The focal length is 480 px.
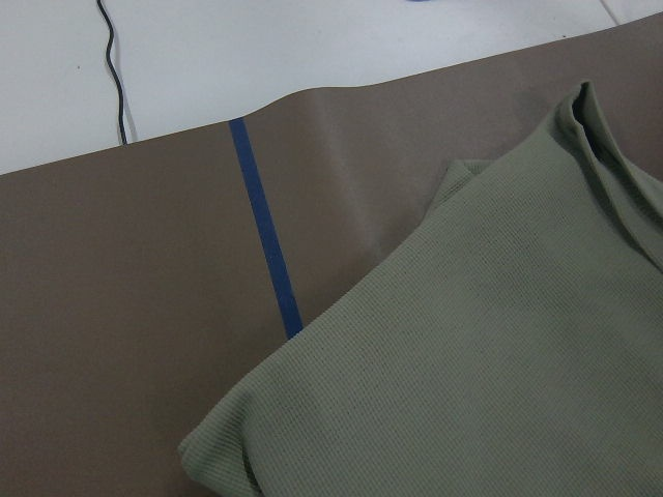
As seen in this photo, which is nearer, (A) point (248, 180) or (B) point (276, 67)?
(A) point (248, 180)

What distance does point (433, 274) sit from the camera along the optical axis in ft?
0.927

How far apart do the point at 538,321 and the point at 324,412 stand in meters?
0.132

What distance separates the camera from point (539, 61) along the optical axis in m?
0.348

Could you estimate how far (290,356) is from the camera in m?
0.251

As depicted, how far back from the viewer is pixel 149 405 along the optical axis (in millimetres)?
258

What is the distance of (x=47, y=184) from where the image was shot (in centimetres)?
30.8

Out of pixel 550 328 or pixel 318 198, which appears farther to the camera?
pixel 318 198

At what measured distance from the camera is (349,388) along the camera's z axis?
25.2 centimetres

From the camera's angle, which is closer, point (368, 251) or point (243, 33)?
point (368, 251)

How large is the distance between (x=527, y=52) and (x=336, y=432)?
0.295 m

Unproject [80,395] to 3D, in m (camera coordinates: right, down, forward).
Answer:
(-0.136, 0.078, 0.260)

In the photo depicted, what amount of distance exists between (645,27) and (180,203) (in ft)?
1.193

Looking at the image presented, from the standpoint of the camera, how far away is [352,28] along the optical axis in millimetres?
492

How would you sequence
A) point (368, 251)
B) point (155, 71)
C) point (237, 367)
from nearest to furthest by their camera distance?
point (237, 367) < point (368, 251) < point (155, 71)

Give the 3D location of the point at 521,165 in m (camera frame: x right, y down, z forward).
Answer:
(0.123, -0.056, 0.312)

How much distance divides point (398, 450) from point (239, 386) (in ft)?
0.285

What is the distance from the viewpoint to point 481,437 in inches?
9.94

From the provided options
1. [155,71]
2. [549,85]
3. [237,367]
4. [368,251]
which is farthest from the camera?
[155,71]

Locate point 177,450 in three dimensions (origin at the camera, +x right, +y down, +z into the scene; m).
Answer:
(-0.080, 0.103, 0.249)

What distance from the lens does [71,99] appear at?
456mm

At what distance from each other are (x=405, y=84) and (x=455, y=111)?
0.040m

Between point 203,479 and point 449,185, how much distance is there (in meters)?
0.219
